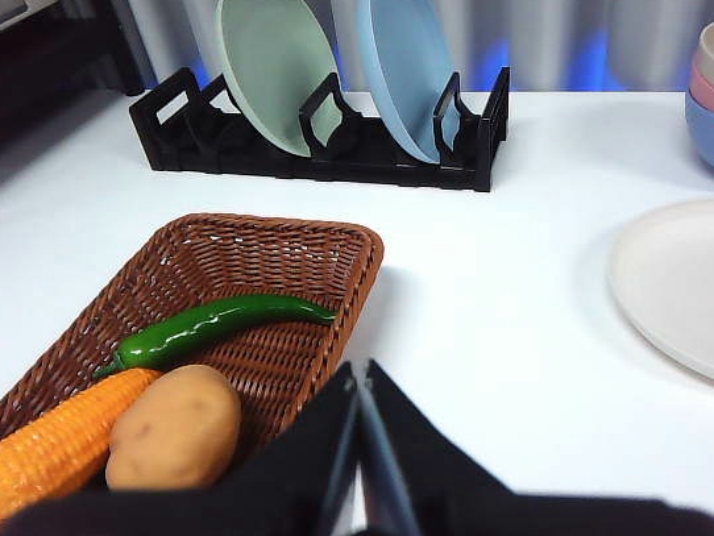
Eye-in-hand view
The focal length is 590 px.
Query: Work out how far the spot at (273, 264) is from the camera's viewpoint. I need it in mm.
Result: Approximately 491 millimetres.
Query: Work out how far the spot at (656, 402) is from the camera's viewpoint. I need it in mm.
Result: Approximately 385 millimetres.
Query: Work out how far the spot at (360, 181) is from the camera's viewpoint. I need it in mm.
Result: Approximately 645 millimetres.
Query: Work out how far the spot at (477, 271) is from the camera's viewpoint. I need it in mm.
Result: Approximately 510 millimetres.
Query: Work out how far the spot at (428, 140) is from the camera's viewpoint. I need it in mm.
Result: Approximately 614 millimetres.
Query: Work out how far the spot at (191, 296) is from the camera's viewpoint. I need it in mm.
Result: Approximately 499 millimetres.
